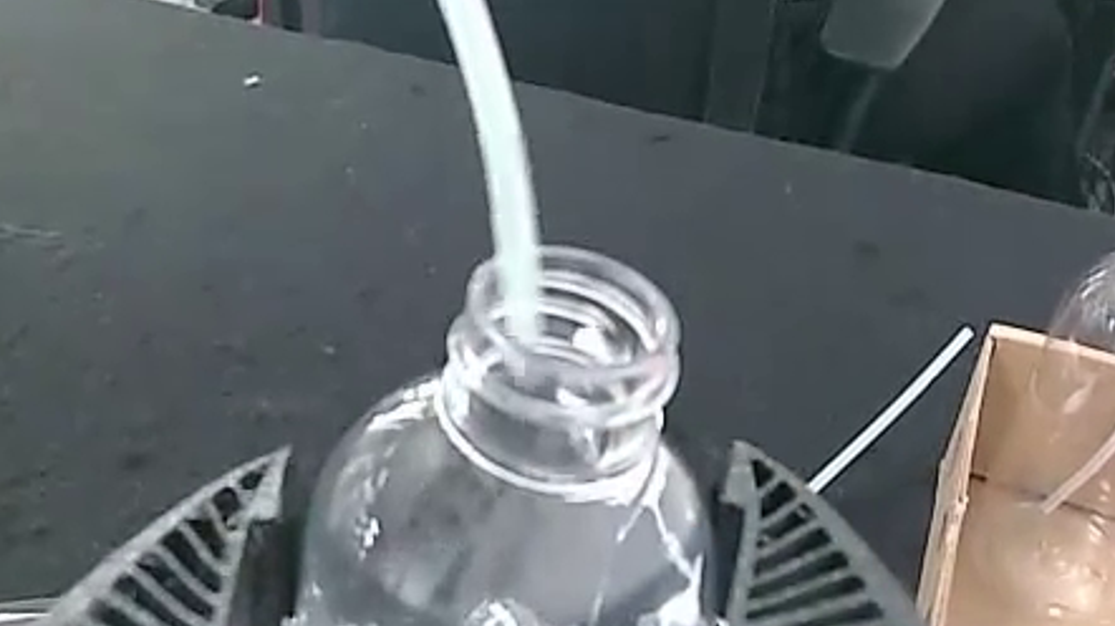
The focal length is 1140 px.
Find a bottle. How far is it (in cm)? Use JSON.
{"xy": [508, 591], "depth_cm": 11.6}
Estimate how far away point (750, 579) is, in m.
0.105
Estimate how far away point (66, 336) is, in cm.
39.3
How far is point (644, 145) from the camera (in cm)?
48.0
